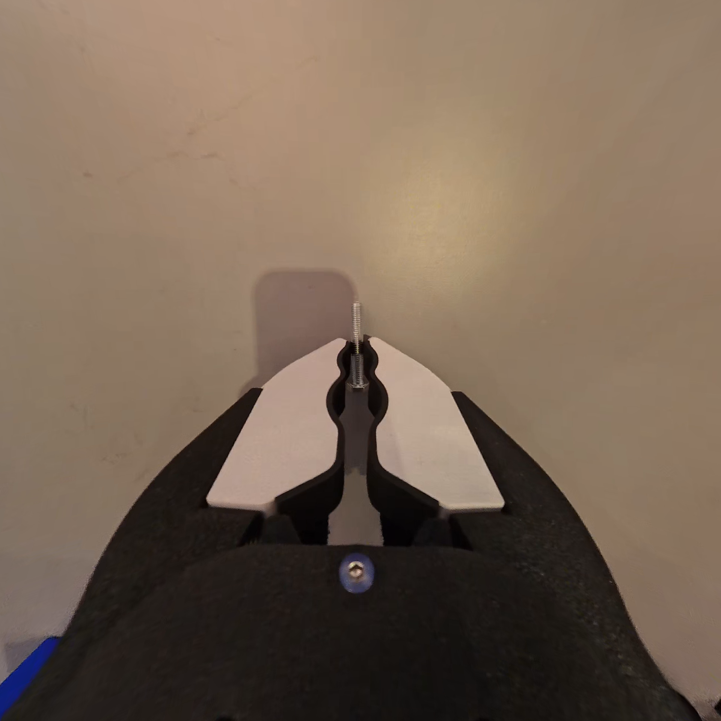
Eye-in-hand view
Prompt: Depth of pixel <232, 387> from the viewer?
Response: Approx. 160 mm

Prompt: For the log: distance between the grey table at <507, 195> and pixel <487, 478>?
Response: Approx. 120 mm

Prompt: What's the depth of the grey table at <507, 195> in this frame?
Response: Approx. 130 mm

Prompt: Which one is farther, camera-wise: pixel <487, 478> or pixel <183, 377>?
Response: Pixel <183, 377>

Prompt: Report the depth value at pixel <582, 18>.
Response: Approx. 112 mm

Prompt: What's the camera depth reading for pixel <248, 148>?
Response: Approx. 128 mm

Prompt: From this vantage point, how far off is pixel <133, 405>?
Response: Approx. 164 mm

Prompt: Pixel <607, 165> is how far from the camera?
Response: Approx. 125 mm

